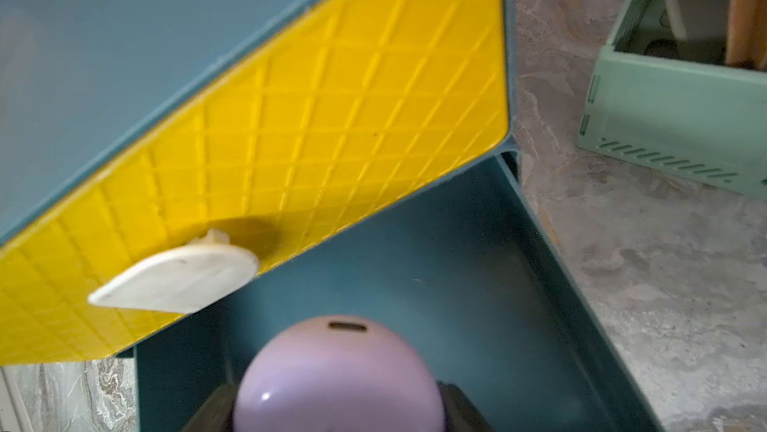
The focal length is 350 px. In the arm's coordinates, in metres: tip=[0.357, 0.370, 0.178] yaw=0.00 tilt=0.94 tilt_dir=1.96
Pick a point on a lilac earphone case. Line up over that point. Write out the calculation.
Lilac earphone case: pixel (335, 414)
Spot straight below the gripper: (342, 402)
Gap right in the picture ≈ 0.010 m
Gap up in the picture ≈ 0.001 m
Picture right, in the arm's axes = (cos(yaw), sin(yaw)) = (cos(0.00), sin(0.00)) = (1.000, 0.000)
Picture up, in the arm's axes = (-sin(yaw), cos(yaw)) = (0.000, 1.000)
Move = gap right × picture right + gap up × picture up = 0.010 × (1.000, 0.000) + 0.001 × (0.000, 1.000) = (0.010, 0.001) m
Goal = tip + move = (0.357, 0.370) + (0.010, 0.001) = (0.367, 0.371) m
Length of the move = √(0.010² + 0.001²) = 0.010 m
Lined up before the move (within 0.02 m)? 0.010 < 0.02, so yes
